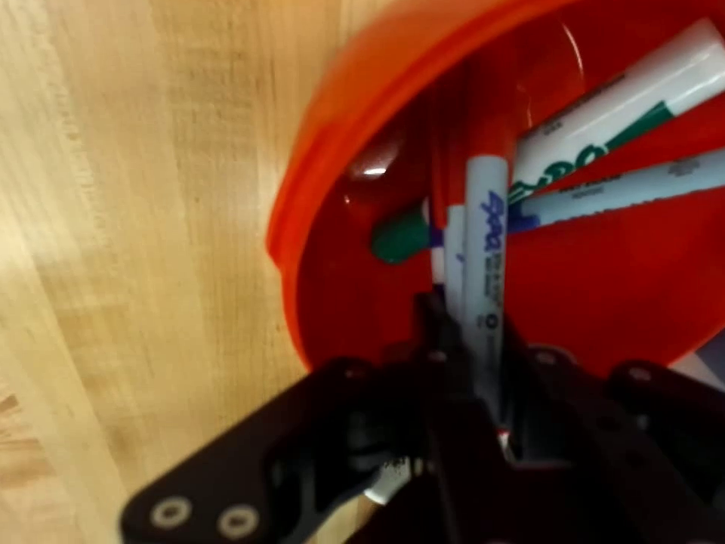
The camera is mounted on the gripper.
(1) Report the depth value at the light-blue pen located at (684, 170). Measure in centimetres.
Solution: It's about 12.9 centimetres away.
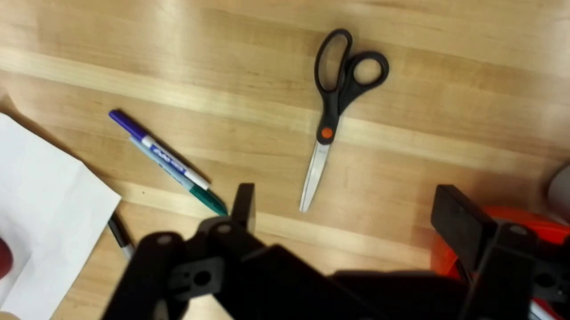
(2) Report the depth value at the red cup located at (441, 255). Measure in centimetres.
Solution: It's about 32.8 centimetres away.
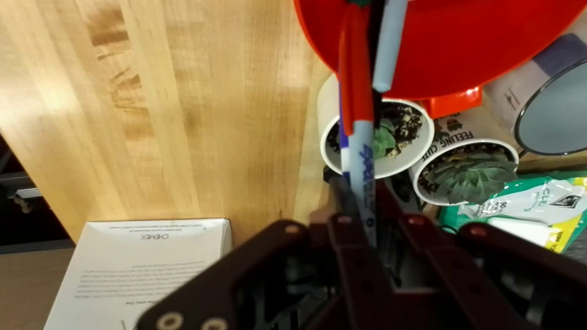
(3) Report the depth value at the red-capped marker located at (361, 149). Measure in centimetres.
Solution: It's about 14.4 centimetres away.
